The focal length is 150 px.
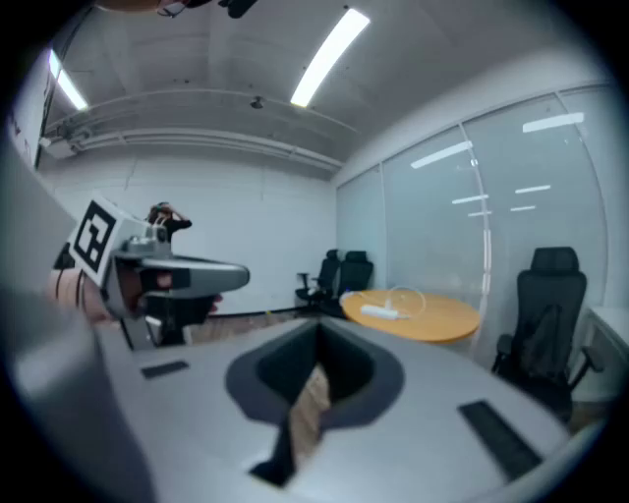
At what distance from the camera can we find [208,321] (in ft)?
5.836

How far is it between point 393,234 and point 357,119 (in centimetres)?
211.0

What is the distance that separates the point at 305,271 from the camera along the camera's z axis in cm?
260.8

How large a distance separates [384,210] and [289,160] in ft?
6.486

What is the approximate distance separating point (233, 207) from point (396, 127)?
2601 millimetres

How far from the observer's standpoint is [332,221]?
2842 millimetres

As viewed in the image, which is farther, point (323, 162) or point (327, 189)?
point (327, 189)

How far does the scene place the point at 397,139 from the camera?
1.463 metres

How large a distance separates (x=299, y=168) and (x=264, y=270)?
197.3cm

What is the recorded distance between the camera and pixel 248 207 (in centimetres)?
221.6

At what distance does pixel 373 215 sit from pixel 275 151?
5.732 feet

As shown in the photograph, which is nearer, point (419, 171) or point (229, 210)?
point (419, 171)

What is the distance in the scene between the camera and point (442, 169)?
1.060 metres

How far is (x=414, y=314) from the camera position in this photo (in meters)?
0.756

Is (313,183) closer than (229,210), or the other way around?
(229,210)

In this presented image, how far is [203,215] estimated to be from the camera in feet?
6.304

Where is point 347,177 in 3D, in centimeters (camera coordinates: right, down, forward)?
(49.5, -121.2, 237.1)

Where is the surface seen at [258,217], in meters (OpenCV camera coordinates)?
(-0.971, -0.495, 2.290)

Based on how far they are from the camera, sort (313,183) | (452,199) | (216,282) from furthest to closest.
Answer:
(313,183)
(452,199)
(216,282)

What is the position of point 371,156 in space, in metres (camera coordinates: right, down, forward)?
(0.770, -1.317, 1.869)

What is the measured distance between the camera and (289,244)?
2.498m

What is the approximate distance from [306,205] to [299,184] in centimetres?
43.0

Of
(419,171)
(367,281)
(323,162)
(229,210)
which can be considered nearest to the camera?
(419,171)
